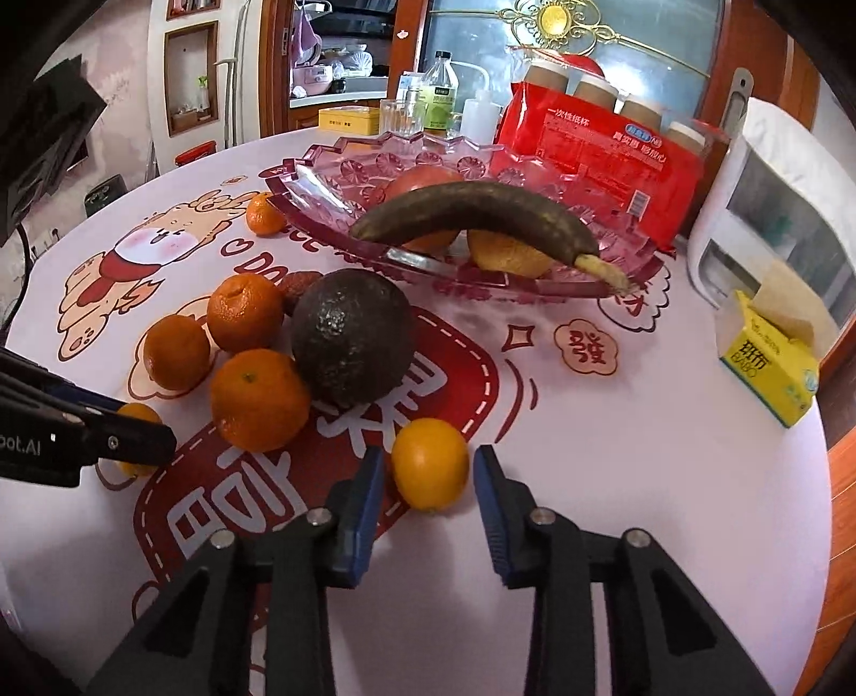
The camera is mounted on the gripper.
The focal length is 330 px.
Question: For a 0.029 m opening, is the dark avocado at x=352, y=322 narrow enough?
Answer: No.

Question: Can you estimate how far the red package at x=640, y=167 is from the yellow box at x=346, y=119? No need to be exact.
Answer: approx 0.56 m

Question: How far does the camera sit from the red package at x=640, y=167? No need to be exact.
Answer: Maybe 0.29 m.

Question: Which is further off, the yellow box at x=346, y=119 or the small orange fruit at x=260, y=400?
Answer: My answer is the yellow box.

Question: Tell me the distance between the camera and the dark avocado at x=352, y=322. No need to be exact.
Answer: About 0.12 m from the camera.

